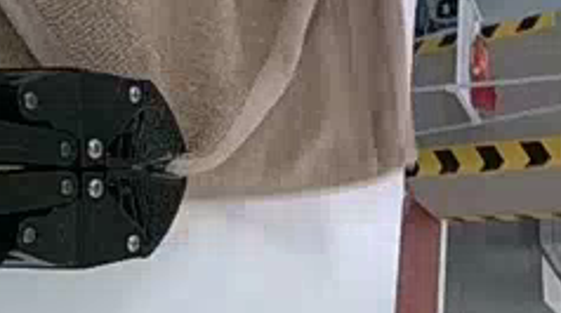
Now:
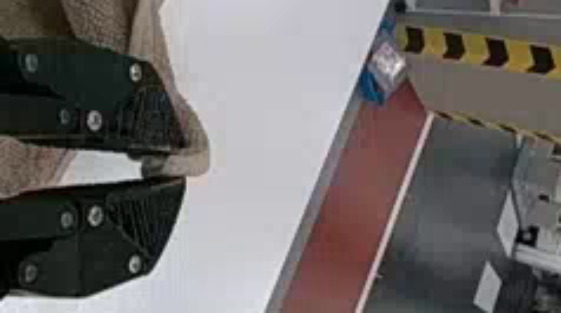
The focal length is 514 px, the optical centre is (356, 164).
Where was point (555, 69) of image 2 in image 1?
[551, 158]
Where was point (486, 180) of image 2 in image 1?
[517, 253]
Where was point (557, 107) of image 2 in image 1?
out of view
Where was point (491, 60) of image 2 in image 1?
[487, 165]
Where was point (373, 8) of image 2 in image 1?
out of view
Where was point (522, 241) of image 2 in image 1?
out of view
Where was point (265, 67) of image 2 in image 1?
out of view
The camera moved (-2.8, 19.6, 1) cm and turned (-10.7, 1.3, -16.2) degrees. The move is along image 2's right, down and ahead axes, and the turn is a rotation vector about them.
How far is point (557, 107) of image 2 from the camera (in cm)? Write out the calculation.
In image 1: out of view, so can't triangulate
Depth by eye ≈ 234.6 cm
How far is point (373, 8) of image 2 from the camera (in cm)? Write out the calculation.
In image 1: out of view, so can't triangulate
Depth by eye ≈ 46.3 cm
